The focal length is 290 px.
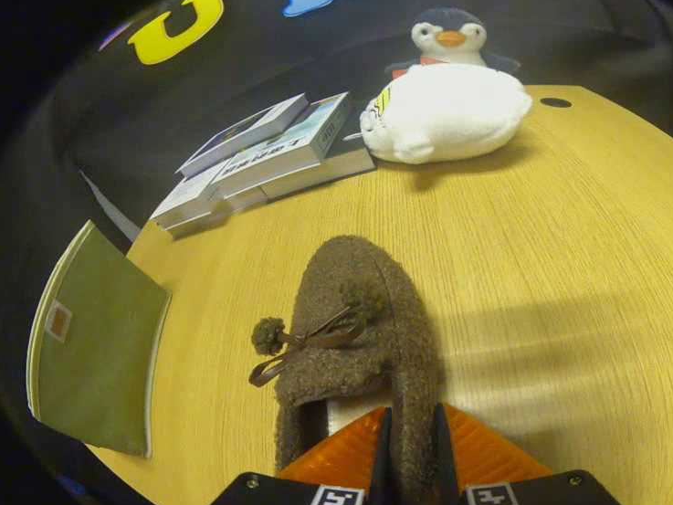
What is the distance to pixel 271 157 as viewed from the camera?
342 millimetres

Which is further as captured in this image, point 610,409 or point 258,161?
point 258,161

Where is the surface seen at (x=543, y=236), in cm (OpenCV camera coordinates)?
(15.0, -1.8, 17.9)

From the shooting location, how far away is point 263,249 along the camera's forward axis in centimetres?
31.8

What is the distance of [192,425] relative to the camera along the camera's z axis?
20.2cm

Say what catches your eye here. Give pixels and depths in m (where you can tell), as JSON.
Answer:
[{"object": "fuzzy brown shoe", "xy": [356, 319]}, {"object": "desk", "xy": [598, 273], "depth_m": 0.138}, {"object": "flat green folder", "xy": [96, 346]}, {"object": "white plush penguin", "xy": [447, 104], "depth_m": 0.228}]

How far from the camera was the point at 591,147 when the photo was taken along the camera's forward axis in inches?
8.87

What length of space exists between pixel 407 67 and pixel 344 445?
47.0 centimetres

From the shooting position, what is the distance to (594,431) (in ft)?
0.256

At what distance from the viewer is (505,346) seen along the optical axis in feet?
0.461

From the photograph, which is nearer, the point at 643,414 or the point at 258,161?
the point at 643,414

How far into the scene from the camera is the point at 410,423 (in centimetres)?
10.3

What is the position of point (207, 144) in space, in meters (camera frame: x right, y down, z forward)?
(-0.276, -0.251, 0.515)

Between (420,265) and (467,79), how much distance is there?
0.216m

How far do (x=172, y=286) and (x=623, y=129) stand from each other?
70.1 centimetres

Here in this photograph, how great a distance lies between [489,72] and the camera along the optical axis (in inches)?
8.24

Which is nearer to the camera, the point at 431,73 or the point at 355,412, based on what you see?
the point at 355,412

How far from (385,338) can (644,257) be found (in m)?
0.201
